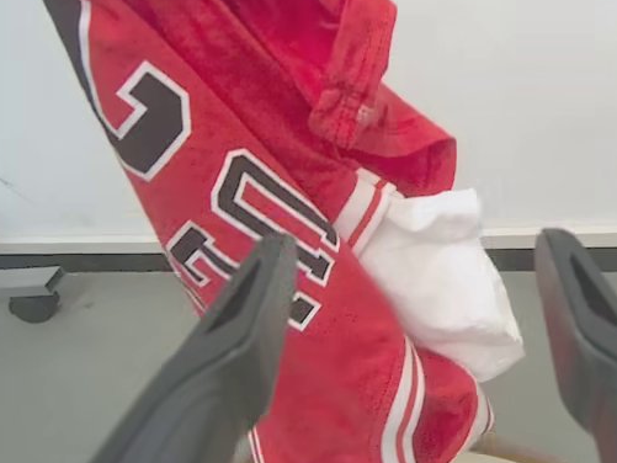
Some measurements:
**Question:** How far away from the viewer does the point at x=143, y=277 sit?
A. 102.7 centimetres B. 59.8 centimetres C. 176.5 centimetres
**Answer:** A

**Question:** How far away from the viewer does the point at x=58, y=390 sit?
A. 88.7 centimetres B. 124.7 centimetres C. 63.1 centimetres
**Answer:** A

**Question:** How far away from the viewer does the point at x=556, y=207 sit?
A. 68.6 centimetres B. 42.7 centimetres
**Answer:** A

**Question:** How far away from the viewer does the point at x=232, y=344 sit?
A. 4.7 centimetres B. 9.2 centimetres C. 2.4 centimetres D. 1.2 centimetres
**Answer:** B

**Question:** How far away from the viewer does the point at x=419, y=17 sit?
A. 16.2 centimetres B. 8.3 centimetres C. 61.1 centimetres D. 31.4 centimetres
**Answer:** C

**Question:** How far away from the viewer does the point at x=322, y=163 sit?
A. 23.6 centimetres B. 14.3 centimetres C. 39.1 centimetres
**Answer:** A

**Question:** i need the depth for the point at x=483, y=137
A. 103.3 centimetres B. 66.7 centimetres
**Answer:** B

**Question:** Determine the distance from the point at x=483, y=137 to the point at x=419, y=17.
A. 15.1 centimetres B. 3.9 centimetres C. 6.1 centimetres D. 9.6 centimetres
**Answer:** A

